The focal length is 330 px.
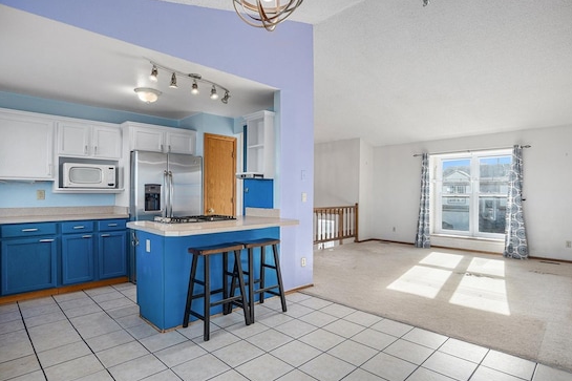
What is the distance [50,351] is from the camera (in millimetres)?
2620

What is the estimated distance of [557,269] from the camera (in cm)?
505

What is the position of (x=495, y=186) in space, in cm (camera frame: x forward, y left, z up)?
(644, -424, 9)

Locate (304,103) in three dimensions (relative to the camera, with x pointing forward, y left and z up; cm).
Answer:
(424, -25, 113)

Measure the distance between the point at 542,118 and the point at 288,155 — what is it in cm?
453

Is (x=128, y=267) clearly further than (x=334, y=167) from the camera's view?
No

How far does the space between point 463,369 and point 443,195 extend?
559cm

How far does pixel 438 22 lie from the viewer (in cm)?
378

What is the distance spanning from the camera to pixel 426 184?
702 cm

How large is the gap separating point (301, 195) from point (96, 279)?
2.79 m

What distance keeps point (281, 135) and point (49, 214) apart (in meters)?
3.18

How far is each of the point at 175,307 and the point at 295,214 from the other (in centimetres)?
173

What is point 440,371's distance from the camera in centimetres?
223

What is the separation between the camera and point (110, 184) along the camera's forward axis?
465cm

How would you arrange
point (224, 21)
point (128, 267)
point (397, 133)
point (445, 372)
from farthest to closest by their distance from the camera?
point (397, 133)
point (128, 267)
point (224, 21)
point (445, 372)

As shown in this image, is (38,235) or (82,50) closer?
(82,50)

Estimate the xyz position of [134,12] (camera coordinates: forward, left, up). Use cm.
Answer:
(280, 126, 149)

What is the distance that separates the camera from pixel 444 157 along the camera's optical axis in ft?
23.6

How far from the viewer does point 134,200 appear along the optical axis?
4.45 m

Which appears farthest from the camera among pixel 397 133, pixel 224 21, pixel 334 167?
pixel 334 167

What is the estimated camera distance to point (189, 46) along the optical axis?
124 inches

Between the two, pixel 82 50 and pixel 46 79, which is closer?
pixel 82 50

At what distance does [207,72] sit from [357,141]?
196 inches
